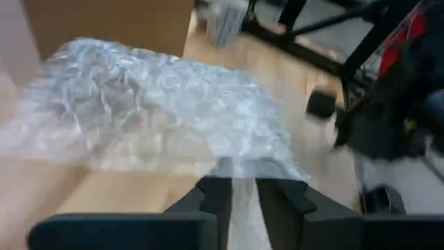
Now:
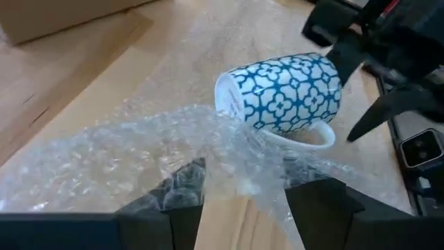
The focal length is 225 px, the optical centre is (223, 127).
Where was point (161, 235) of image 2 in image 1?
on the gripper
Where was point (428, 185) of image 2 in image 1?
hidden
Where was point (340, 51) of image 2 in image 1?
moved
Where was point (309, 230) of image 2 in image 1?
on the gripper
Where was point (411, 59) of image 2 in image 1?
moved
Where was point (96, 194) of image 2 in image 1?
hidden
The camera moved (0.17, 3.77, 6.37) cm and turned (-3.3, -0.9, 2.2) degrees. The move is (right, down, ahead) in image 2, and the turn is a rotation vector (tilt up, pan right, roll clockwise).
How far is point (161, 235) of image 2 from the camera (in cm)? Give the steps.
Same point in image 1: it moves with the camera, so can't triangulate
Depth ≈ 5.1 cm
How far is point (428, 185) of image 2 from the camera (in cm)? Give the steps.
Same point in image 1: hidden, so can't triangulate
Depth ≈ 27.1 cm
